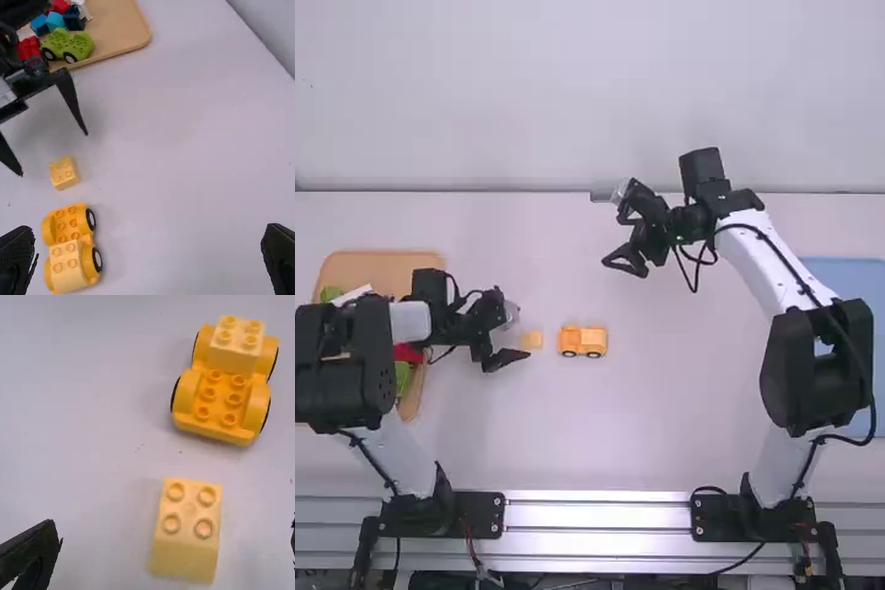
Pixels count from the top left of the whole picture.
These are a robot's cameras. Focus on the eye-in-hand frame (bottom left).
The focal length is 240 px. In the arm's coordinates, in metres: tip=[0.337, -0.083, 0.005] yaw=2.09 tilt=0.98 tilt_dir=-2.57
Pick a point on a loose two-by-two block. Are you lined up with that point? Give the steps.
Loose two-by-two block: pixel (187, 531)
Spot straight below the gripper: (179, 541)
Offset right in the picture ≈ 0.004 m
Offset up in the picture ≈ 0.005 m
Picture right, in the arm's axes = (cos(yaw), sin(yaw)) = (cos(2.09), sin(2.09)) = (-0.496, 0.868)
Picture up, in the arm's axes = (-sin(yaw), cos(yaw)) = (-0.868, -0.496)
Move = offset right * picture right + offset up * picture up = 0.004 * (-0.496, 0.868) + 0.005 * (-0.868, -0.496) = (-0.006, 0.001) m
Goal = tip + move = (0.337, -0.083) + (-0.006, 0.001) = (0.331, -0.082) m
Distance to move = sqrt((-0.006)^2 + 0.001^2) = 0.006 m
Lined up (within 0.02 m)? 0.006 < 0.02, so yes
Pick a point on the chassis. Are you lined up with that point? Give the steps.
Chassis: pixel (221, 399)
Spot straight below the gripper: (179, 541)
Offset right in the picture ≈ 0.028 m
Offset up in the picture ≈ 0.084 m
Picture right, in the arm's axes = (cos(yaw), sin(yaw)) = (cos(2.09), sin(2.09)) = (-0.496, 0.868)
Picture up, in the arm's axes = (-sin(yaw), cos(yaw)) = (-0.868, -0.496)
Move = offset right * picture right + offset up * picture up = 0.028 * (-0.496, 0.868) + 0.084 * (-0.868, -0.496) = (-0.087, -0.017) m
Goal = tip + move = (0.337, -0.083) + (-0.087, -0.017) = (0.250, -0.100) m
Distance to move = sqrt((-0.087)^2 + (-0.017)^2) = 0.089 m
Lined up (within 0.02 m)? 0.089 >= 0.02, so no
